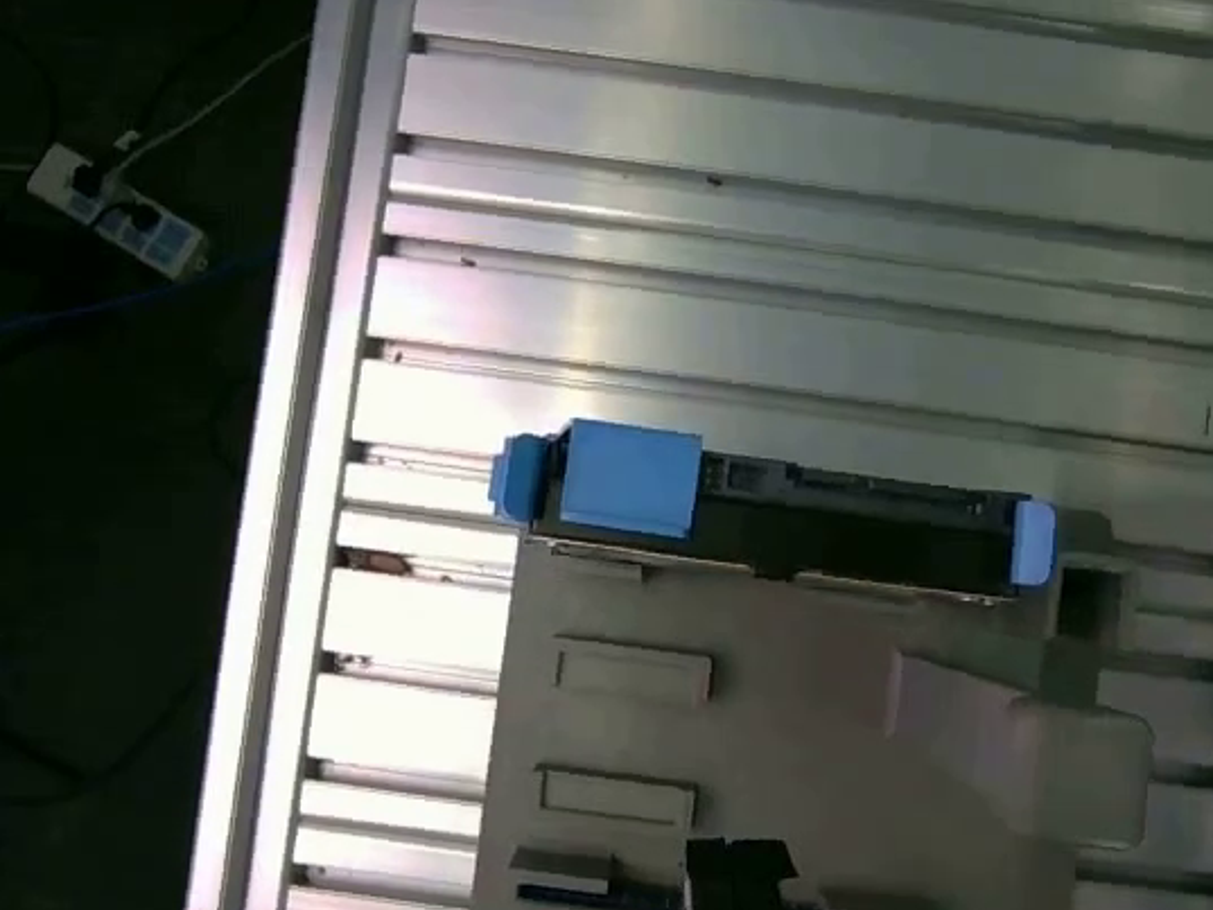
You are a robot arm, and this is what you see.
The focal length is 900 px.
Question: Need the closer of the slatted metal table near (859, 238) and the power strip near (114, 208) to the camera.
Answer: the slatted metal table

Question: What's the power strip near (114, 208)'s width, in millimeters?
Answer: ~72 millimeters

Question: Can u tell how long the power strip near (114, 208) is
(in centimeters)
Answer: ~24.2 centimeters

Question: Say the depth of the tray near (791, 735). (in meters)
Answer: ~0.324 meters

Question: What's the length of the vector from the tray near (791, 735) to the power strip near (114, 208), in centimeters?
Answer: ~120.6 centimeters

